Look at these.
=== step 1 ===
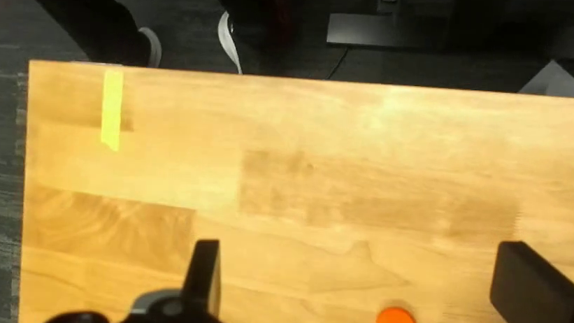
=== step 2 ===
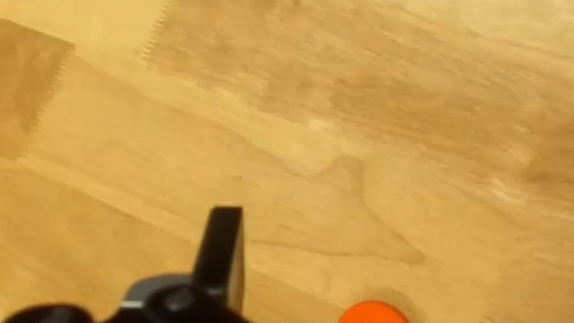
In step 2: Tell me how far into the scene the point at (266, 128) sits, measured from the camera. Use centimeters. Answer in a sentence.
The range from the camera to the point at (266, 128) is 36.5 centimeters.
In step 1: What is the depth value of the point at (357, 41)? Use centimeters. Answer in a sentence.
The camera depth at the point at (357, 41) is 120.7 centimeters.
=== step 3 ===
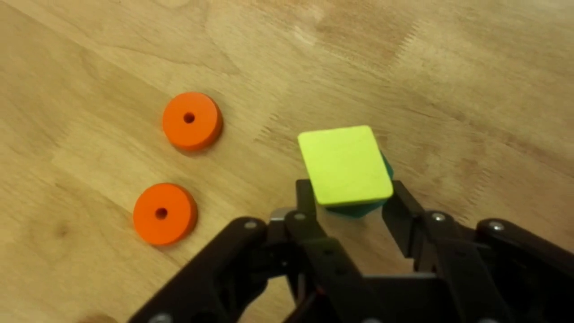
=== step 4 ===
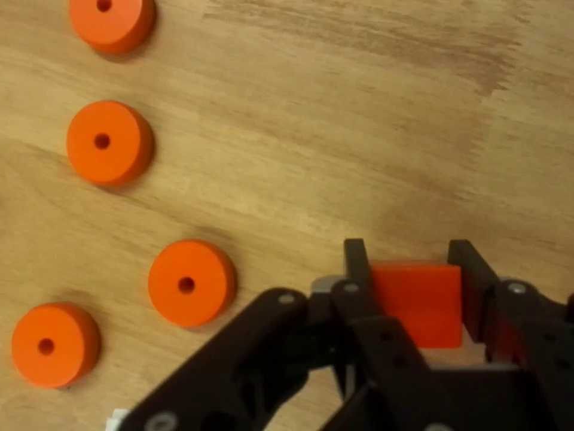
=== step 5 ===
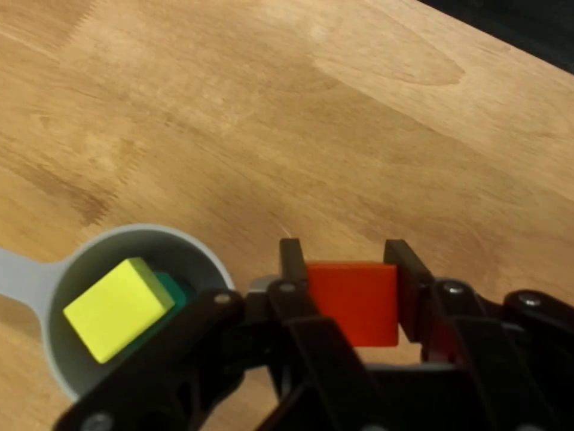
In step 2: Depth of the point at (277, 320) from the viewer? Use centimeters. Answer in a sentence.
The camera depth at the point at (277, 320) is 34.4 centimeters.
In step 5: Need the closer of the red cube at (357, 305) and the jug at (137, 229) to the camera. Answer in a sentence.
In the comparison between the red cube at (357, 305) and the jug at (137, 229), the closer to the camera is the red cube.
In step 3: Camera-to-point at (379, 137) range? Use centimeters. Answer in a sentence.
From the lens, the point at (379, 137) is about 20.7 centimeters away.
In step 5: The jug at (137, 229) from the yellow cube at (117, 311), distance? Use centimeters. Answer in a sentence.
The segment joining the jug at (137, 229) and the yellow cube at (117, 311) has a length of 3.6 centimeters.
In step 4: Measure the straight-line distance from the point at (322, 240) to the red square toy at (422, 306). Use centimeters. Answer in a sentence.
The distance separating the point at (322, 240) and the red square toy at (422, 306) is roughly 5.6 centimeters.
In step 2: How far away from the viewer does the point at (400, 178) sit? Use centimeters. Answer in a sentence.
Measured from the camera, the point at (400, 178) is 33.9 centimeters away.
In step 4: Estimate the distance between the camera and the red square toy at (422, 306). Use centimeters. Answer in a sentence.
The estimated depth of the red square toy at (422, 306) from the camera is 14.6 centimeters.
